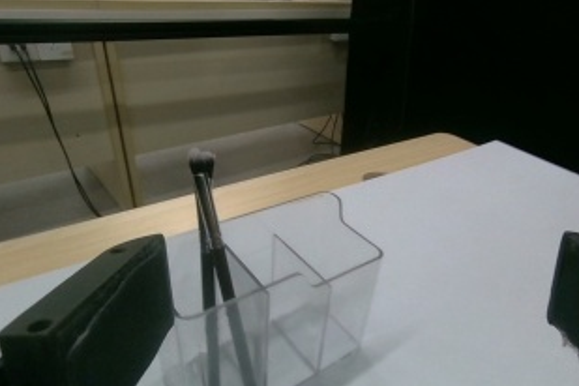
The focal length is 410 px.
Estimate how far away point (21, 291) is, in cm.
30.6
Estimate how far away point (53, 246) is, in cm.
38.6
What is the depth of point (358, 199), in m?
0.471
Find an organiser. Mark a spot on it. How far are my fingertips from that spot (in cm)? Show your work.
Where the fingertips would meet: pixel (353, 249), depth ≈ 11.4 cm
Organiser: pixel (244, 349), depth ≈ 20.3 cm
Forward = object depth − fingertip depth = 20.3 − 11.4 = 8.9 cm
Right of the fingertips ≈ -4.7 cm
Down from the fingertips ≈ 5.6 cm
Straight-line distance = √(forward² + right² + down²) = √(8.9² + (-4.7)² + 5.6²) = 11.5 cm
